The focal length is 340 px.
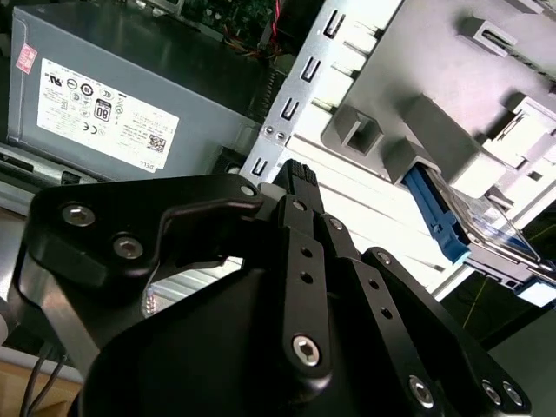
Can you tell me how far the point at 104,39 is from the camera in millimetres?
190

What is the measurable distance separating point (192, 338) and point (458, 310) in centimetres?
189.7

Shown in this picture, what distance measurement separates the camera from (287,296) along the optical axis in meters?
0.075

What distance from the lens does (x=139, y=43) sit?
0.210 meters

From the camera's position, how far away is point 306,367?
0.200ft

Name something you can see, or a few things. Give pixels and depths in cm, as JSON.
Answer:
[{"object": "disk", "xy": [474, 228], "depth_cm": 26.1}]

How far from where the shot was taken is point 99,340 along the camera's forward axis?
0.210ft

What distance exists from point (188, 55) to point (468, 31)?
0.235 meters

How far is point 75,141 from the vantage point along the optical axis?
209 mm

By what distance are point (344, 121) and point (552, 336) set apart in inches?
71.67

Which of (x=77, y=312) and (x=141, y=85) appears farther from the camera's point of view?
(x=141, y=85)

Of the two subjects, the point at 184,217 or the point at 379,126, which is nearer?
the point at 184,217

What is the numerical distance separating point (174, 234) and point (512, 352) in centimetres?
213.8

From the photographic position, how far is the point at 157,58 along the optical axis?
0.204 meters

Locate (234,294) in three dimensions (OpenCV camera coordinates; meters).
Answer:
(-0.010, 0.020, 0.080)

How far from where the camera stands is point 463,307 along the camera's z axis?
5.414ft

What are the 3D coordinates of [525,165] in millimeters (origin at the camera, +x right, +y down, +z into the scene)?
(262, -44, 359)
